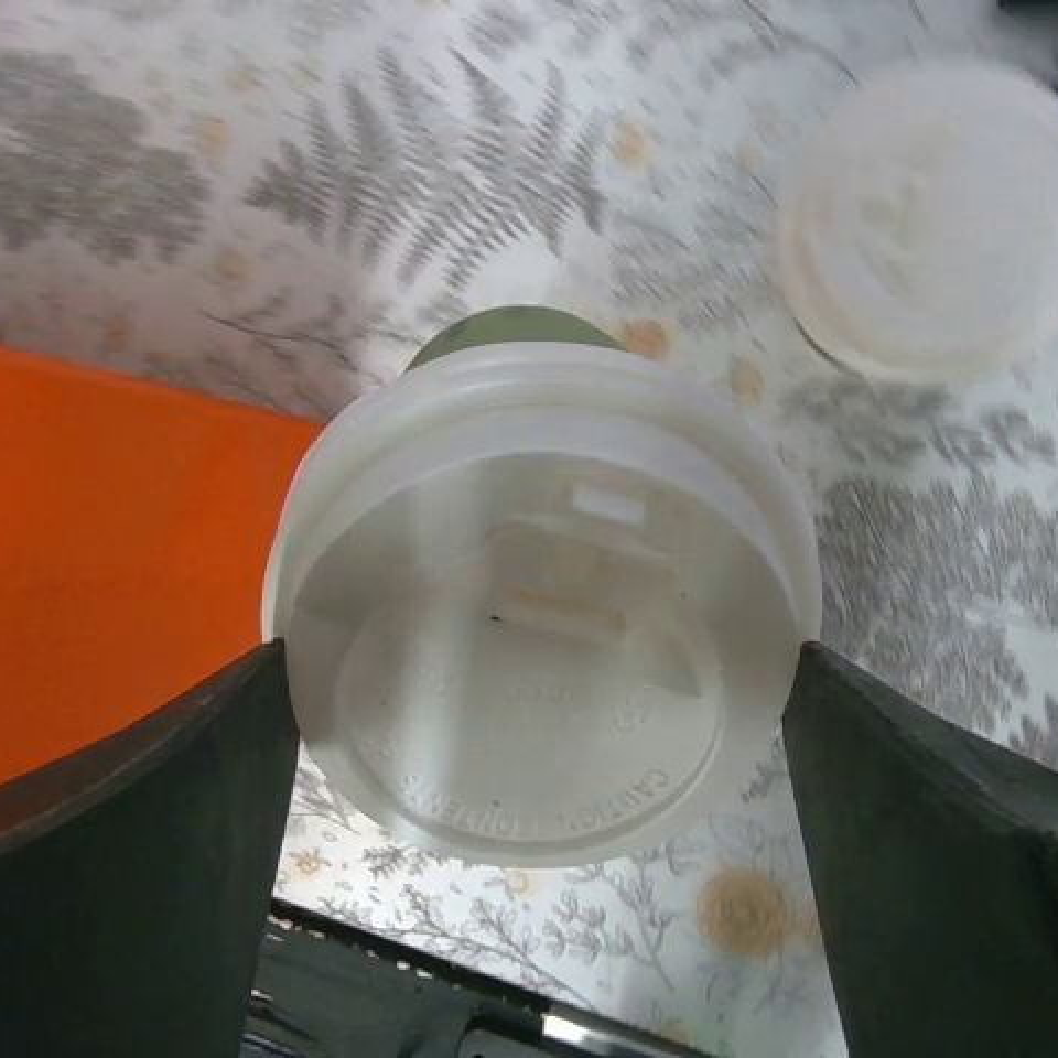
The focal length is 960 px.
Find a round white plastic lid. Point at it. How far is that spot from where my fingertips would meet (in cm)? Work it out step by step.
Where the fingertips would meet: at (541, 657), depth ≈ 14.9 cm
Round white plastic lid: at (944, 203), depth ≈ 26.1 cm
Forward = object depth − fingertip depth = 26.1 − 14.9 = 11.2 cm
Right of the fingertips ≈ 11.0 cm
Down from the fingertips ≈ -11.1 cm
Total distance = √(forward² + right² + down²) = √(11.2² + 11.0² + (-11.1)²) = 19.2 cm
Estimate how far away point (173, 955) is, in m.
0.096
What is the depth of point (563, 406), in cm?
12.9
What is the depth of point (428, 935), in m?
0.422
